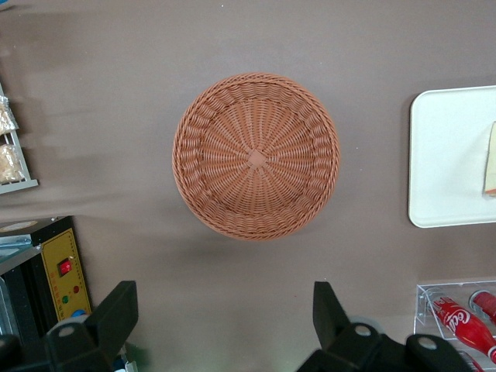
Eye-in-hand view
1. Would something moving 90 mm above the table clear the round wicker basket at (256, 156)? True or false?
True
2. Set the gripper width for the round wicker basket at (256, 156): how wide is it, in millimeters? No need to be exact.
288
